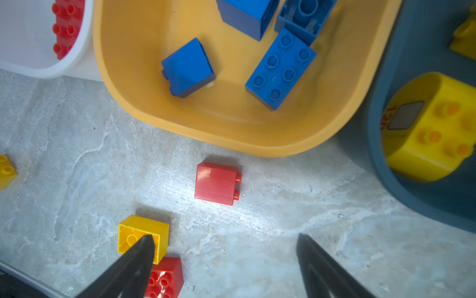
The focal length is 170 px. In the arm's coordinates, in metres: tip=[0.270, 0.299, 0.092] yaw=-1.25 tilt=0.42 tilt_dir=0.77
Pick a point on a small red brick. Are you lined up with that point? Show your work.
Small red brick: at (217, 184)
Spot straight below the gripper: (237, 198)
Offset right in the image ~ -0.018 m
Offset up in the image ~ 0.015 m
Image right, in the arm's axes = (cos(yaw), sin(yaw)) = (cos(-1.25), sin(-1.25)) = (0.315, -0.949)
Image up, in the arm's axes = (-sin(yaw), cos(yaw)) = (0.949, 0.315)
Move = offset right * image right + offset up * image up = -0.018 * (0.315, -0.949) + 0.015 * (0.949, 0.315) = (0.009, 0.022) m
New position = tip + move = (0.270, 0.299) + (0.009, 0.022) = (0.279, 0.321) m
Length of the move = sqrt(0.009**2 + 0.022**2) = 0.024 m
Lined up (within 0.02 m)? 0.024 >= 0.02, so no
